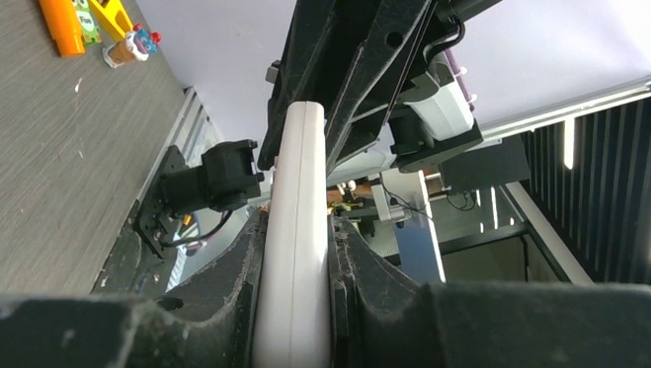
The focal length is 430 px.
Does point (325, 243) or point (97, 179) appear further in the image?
point (97, 179)

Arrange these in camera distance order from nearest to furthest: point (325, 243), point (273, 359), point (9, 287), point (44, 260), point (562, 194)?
point (273, 359), point (325, 243), point (9, 287), point (44, 260), point (562, 194)

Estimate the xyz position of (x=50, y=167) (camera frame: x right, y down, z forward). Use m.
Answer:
(-0.273, -0.017, 0.411)

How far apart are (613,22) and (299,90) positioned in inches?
35.81

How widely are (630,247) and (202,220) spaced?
3756mm

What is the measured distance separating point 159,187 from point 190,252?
0.378 feet

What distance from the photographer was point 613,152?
3271mm

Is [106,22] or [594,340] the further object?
[106,22]

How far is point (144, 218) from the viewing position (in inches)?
21.32

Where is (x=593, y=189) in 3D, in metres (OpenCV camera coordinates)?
(2.263, 0.047, 3.670)

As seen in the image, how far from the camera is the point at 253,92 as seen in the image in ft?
2.85

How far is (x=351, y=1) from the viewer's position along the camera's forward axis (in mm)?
208

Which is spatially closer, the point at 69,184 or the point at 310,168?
the point at 310,168

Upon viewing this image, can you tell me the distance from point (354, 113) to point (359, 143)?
1.10 inches

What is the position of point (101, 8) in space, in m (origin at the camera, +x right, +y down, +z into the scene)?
(-0.302, -0.237, 0.550)

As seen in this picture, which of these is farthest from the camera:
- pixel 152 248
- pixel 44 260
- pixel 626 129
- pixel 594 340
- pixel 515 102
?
pixel 626 129

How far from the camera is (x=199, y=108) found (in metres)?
0.85

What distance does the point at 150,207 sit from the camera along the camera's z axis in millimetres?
562

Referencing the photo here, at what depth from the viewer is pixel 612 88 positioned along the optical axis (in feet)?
3.02

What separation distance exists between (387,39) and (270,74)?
8.6 cm

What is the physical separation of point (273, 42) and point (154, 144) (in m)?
0.32

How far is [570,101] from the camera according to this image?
93.3 cm

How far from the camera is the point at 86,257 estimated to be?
429 mm
